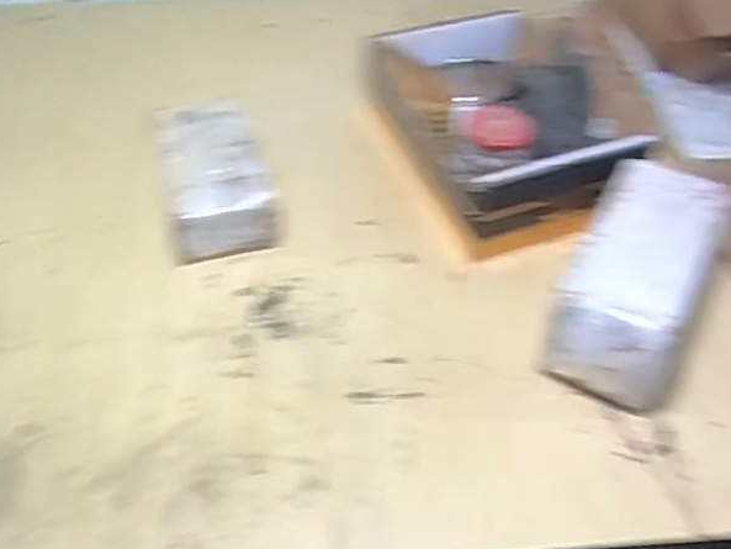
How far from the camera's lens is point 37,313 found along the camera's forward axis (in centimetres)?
71.4

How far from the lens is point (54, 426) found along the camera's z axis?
623 millimetres

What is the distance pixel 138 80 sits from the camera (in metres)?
1.066

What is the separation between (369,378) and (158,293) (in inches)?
10.05

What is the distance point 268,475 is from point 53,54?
0.761m

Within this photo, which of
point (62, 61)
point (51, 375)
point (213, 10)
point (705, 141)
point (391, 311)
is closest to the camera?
point (51, 375)

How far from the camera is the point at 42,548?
21.69 inches

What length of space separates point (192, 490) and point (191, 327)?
18.7 centimetres

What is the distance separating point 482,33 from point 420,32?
0.247ft

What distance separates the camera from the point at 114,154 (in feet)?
3.229

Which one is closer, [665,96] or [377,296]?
[377,296]

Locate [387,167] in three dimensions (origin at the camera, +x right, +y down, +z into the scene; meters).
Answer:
(0.026, -0.125, 0.860)

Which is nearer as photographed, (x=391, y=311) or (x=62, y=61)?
(x=391, y=311)

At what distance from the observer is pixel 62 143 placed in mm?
986

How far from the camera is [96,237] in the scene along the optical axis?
0.824m

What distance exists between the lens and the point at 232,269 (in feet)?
2.456

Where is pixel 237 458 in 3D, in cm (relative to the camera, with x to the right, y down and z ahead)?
(-10.6, 15.3, 60.8)

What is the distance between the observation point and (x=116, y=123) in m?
1.020

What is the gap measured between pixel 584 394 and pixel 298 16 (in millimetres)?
803

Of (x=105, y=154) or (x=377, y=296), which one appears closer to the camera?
(x=377, y=296)

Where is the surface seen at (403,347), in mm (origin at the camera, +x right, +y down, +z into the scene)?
(36, 69, 690)

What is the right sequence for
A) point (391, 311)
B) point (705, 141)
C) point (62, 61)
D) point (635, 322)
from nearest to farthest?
point (635, 322) → point (391, 311) → point (705, 141) → point (62, 61)

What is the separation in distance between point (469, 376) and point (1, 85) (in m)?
0.769
